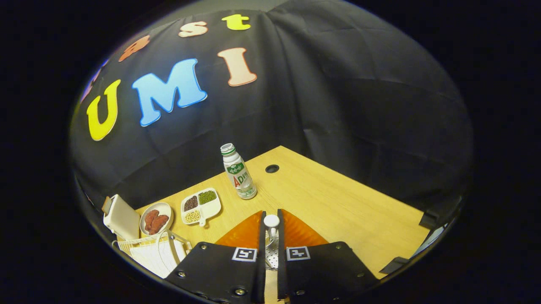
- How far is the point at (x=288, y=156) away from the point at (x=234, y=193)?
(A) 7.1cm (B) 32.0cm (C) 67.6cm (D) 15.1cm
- B
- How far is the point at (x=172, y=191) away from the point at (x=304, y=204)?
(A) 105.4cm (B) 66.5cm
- B
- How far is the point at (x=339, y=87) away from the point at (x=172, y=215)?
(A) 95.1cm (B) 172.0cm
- A
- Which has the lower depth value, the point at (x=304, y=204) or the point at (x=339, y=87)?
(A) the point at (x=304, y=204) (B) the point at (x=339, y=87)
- A
